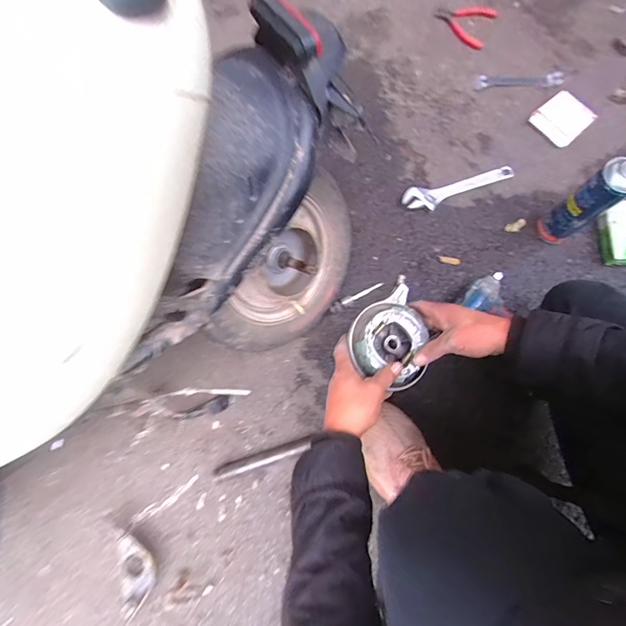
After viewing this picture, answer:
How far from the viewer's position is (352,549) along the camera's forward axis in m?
0.338

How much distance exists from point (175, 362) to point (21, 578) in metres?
0.475

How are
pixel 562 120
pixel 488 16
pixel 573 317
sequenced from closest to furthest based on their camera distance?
1. pixel 573 317
2. pixel 562 120
3. pixel 488 16

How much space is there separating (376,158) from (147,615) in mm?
995

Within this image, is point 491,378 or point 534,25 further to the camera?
point 534,25

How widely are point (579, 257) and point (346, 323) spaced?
0.494 m

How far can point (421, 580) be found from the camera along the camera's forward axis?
0.784 ft

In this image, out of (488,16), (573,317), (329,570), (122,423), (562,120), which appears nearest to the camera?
(329,570)

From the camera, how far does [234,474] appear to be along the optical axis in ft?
2.194

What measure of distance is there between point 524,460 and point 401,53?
0.941 meters

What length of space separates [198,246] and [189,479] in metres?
0.495

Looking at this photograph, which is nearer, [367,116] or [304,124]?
[304,124]

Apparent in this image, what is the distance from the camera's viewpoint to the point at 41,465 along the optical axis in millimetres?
714

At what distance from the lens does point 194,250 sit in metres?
0.405

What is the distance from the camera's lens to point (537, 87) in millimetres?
844

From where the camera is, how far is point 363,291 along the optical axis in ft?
2.505

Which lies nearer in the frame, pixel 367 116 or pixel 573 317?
pixel 573 317

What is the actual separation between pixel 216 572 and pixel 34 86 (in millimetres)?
743

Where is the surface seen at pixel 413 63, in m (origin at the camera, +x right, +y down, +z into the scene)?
(0.244, -0.605, 0.889)

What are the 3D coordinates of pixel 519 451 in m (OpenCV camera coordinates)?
(0.385, 0.258, 0.685)

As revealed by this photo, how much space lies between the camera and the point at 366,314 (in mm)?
539

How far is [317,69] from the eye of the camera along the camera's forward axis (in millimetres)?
360

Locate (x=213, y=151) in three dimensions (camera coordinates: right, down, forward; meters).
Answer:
(-0.092, -0.150, 0.342)
